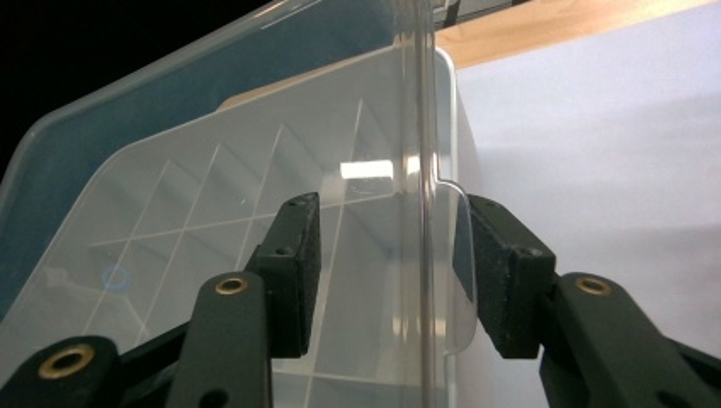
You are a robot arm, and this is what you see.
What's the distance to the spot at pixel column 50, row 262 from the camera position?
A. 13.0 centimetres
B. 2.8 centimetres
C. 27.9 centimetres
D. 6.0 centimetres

C

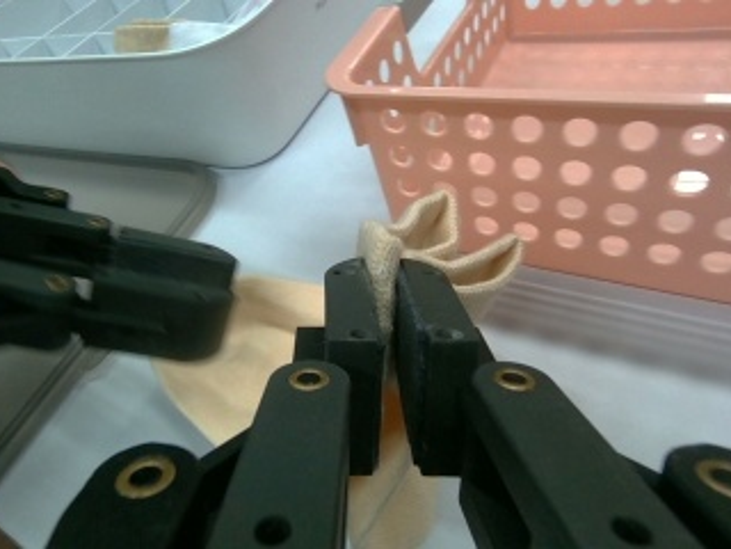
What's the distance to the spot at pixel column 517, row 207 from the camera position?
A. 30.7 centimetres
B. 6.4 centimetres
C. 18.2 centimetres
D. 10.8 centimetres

C

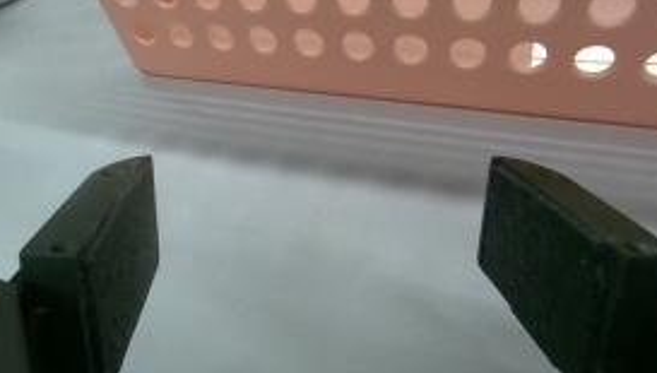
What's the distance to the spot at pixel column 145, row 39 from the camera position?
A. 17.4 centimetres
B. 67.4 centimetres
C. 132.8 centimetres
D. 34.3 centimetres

A

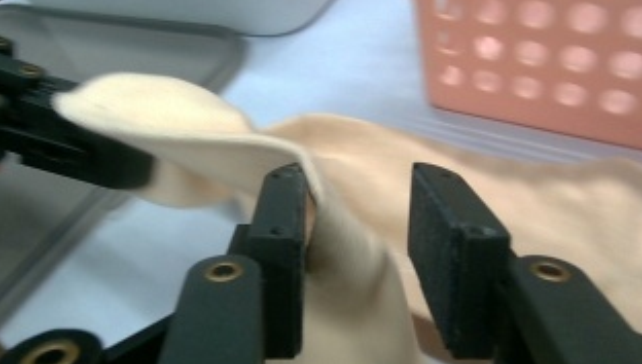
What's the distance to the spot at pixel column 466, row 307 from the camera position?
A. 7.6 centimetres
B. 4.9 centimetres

A

